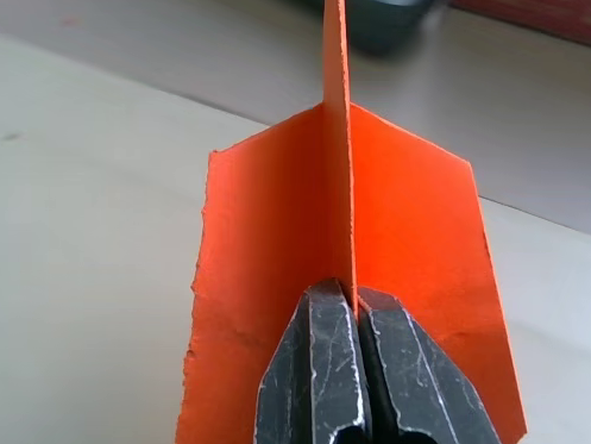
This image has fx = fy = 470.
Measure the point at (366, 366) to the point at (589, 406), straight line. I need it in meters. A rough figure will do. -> 0.10 meters
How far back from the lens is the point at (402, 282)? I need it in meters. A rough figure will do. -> 0.11 meters
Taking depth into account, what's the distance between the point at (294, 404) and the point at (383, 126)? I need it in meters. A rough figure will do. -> 0.09 meters
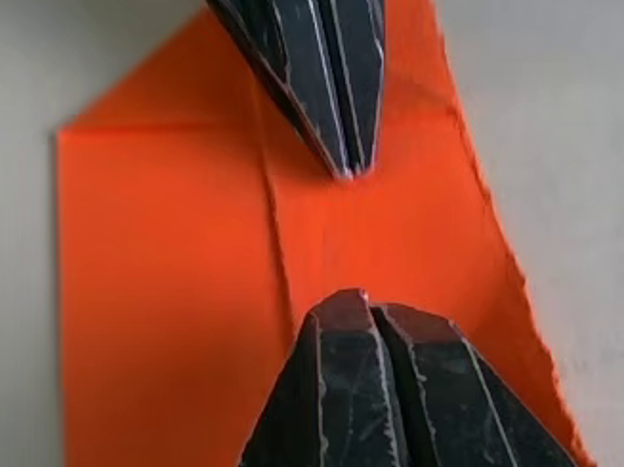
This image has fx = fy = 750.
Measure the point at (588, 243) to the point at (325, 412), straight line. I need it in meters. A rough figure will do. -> 0.08 meters
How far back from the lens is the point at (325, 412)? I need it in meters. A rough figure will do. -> 0.07 meters
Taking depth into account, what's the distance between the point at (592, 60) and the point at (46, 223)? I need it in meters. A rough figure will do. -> 0.11 meters
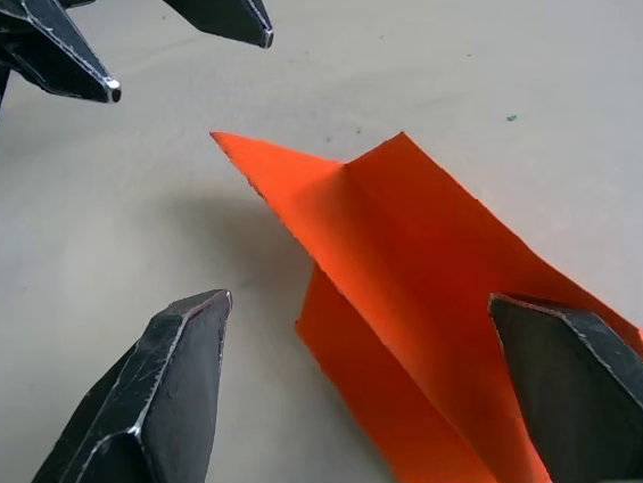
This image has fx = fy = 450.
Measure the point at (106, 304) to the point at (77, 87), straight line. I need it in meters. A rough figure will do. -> 0.09 meters
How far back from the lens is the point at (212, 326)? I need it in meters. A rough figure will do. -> 0.09 meters
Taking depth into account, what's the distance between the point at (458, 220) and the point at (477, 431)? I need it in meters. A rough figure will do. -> 0.05 meters
